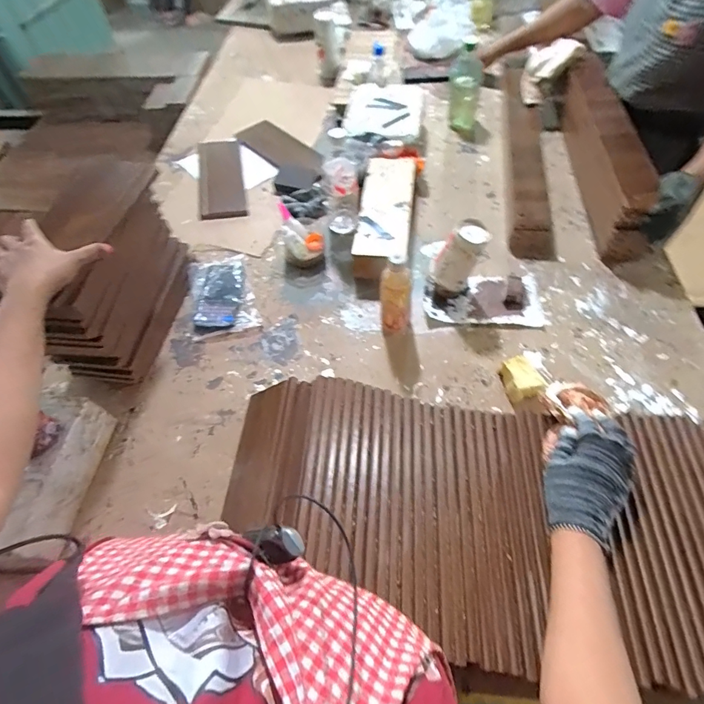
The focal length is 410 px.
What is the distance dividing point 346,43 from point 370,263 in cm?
134.5

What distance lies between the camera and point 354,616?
0.811 ft

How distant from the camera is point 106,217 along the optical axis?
0.635 metres

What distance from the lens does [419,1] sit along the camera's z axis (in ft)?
6.096

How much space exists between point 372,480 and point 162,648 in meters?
0.358

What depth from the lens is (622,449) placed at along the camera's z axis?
488 mm

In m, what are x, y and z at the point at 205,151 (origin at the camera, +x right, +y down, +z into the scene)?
(-0.430, -0.586, 1.190)

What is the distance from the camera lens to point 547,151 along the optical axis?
1.228 m

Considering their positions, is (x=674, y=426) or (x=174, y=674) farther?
(x=674, y=426)

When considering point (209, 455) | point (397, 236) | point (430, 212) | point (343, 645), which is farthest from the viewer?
point (430, 212)

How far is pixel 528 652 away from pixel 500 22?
2.185 metres

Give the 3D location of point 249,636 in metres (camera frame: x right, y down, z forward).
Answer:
(-0.056, 0.155, 0.221)

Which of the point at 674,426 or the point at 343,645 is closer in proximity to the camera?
the point at 343,645

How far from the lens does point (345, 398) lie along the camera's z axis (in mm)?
607

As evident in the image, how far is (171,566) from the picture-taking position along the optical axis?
0.245 metres

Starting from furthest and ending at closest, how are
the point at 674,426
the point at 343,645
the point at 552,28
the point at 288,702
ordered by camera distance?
1. the point at 552,28
2. the point at 674,426
3. the point at 343,645
4. the point at 288,702

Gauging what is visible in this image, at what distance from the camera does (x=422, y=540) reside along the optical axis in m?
0.495

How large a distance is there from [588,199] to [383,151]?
52.7 centimetres

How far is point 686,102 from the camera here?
1.049 meters

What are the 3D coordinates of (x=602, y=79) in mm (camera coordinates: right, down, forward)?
(634, -691, 1029)

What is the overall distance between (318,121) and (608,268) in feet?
3.626

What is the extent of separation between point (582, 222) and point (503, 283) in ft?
1.008

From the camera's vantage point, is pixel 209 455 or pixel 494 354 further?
pixel 494 354
